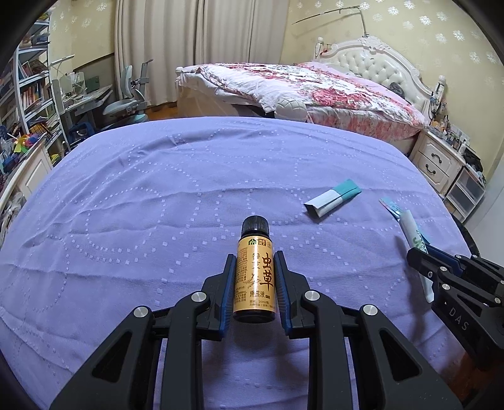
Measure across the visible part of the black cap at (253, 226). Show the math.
Physical size ~ 1.8 cm
Endpoints: (242, 226), (268, 226)
Size in the image = 268 - 242 = 26 px
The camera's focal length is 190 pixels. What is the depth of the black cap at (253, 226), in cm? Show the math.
Distance = focal length * physical size / size in the image = 190 * 1.8 / 26 = 13.2 cm
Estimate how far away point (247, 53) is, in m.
2.12
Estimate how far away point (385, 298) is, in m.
0.12
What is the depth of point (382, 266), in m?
0.14
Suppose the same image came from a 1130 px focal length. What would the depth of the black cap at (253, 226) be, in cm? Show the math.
Distance = focal length * physical size / size in the image = 1130 * 1.8 / 26 = 78.2 cm
